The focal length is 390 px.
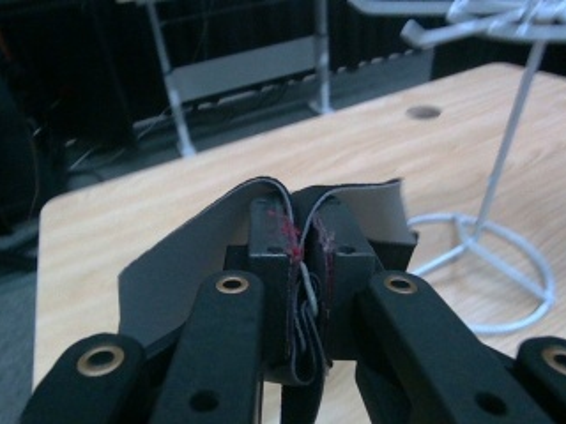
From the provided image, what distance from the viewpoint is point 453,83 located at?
2.209 feet

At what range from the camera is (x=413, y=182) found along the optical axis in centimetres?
45.2

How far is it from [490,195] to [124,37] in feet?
6.50

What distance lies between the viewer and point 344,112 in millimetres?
620

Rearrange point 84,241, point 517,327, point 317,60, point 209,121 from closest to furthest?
point 517,327, point 84,241, point 317,60, point 209,121

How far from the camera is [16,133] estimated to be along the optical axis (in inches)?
48.50

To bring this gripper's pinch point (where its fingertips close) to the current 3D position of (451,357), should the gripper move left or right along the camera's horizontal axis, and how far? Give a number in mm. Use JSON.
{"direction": "right", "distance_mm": 21}

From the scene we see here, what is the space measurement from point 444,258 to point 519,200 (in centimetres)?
14.8

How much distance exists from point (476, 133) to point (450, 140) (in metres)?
0.04

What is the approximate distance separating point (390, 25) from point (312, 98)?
0.79 metres

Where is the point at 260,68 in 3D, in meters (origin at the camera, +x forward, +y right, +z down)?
(1.824, -0.108, -0.686)

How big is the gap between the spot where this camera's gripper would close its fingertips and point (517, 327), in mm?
254

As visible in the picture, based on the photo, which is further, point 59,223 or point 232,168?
point 232,168

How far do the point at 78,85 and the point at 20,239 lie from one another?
0.69 m

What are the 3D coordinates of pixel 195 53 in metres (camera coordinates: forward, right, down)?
(1.997, -0.464, -0.836)

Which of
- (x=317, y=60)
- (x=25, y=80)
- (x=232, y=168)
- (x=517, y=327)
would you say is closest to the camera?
(x=517, y=327)

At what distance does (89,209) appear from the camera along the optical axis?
1.520ft

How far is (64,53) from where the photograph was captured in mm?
1500

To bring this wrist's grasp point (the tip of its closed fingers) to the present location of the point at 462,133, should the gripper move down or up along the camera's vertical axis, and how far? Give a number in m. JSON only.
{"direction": "up", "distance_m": 0.114}

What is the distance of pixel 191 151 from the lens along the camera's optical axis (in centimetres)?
179.0

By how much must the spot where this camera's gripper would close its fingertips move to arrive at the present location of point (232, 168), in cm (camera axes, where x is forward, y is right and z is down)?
(39.7, -7.0, -6.6)

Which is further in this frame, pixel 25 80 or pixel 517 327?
pixel 25 80

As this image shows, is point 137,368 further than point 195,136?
No

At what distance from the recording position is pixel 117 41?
1822mm

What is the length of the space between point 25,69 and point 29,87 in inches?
3.13

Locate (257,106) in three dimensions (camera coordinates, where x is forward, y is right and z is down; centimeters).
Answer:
(223.9, -15.3, -61.5)

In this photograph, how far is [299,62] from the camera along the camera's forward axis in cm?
189.8
